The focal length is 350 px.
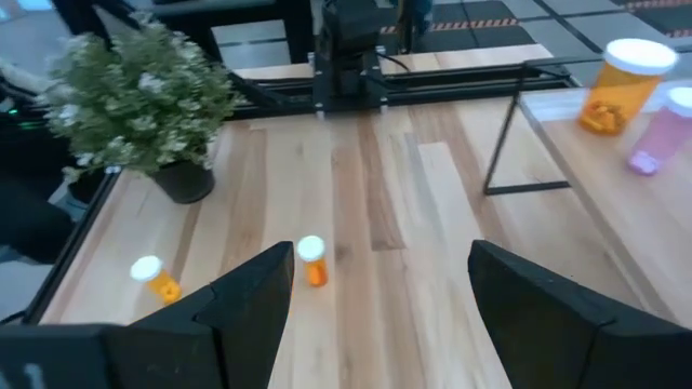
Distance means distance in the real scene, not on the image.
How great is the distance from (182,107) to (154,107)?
2.6 cm

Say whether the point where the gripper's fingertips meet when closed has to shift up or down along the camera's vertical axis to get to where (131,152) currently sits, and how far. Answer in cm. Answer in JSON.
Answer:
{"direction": "up", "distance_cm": 6.1}

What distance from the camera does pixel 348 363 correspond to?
32.6 cm

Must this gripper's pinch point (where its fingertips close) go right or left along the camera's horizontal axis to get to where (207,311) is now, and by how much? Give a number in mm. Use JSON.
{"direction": "left", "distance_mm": 36}

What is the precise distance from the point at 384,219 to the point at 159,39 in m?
0.312

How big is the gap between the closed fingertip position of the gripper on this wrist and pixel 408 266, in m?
0.295

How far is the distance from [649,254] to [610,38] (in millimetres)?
3035

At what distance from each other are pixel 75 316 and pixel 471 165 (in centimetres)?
51.4

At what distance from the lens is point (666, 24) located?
2.569 m

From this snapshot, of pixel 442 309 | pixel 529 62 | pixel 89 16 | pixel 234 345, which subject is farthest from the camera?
pixel 529 62

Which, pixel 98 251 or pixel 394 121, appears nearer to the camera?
pixel 98 251

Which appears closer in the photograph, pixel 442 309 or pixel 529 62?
pixel 442 309

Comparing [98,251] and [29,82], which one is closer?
[98,251]

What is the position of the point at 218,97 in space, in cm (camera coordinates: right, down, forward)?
(-15.1, -11.3, 40.0)

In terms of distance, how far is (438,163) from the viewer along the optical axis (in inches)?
19.72

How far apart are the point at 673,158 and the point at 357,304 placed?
30.2 cm

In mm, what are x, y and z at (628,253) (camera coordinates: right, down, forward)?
(180, 37, 225)

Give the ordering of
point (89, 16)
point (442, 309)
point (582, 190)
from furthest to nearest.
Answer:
point (89, 16)
point (442, 309)
point (582, 190)

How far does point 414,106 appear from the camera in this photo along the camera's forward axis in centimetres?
59.8

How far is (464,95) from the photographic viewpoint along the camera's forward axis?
601 mm

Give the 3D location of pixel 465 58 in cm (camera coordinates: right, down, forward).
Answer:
(22.7, -27.2, 69.2)

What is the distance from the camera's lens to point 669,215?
0.241 m

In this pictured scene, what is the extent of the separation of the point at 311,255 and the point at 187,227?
0.205m

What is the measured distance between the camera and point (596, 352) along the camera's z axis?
0.058 meters

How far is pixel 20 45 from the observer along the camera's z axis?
261.8 centimetres

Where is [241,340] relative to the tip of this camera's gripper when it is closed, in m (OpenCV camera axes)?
(-0.032, 0.010, -0.041)

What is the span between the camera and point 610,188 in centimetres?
26.0
